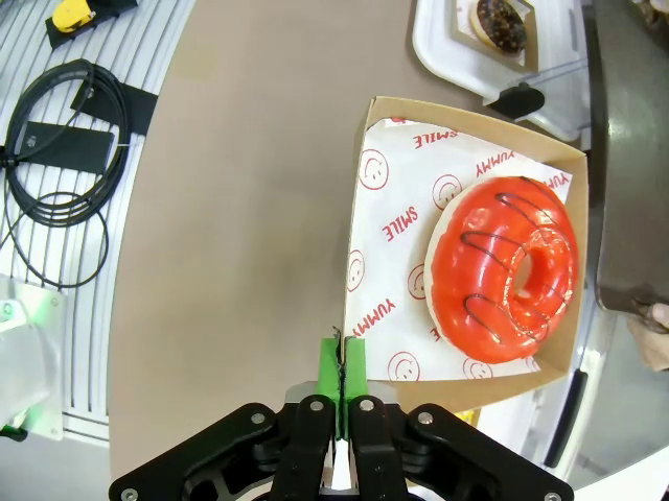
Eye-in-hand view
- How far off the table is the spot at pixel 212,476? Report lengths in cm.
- 29.7 centimetres
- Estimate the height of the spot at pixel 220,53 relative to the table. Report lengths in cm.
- 0.0 centimetres
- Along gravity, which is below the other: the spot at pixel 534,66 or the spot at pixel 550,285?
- the spot at pixel 534,66
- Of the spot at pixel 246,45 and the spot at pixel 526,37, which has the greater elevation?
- the spot at pixel 526,37
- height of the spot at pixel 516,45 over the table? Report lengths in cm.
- 3.1 centimetres
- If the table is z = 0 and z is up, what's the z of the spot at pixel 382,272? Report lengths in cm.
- 22.8 centimetres
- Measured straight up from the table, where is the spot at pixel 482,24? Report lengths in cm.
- 2.9 centimetres
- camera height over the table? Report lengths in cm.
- 38.0 centimetres
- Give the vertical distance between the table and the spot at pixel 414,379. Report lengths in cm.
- 22.7 centimetres
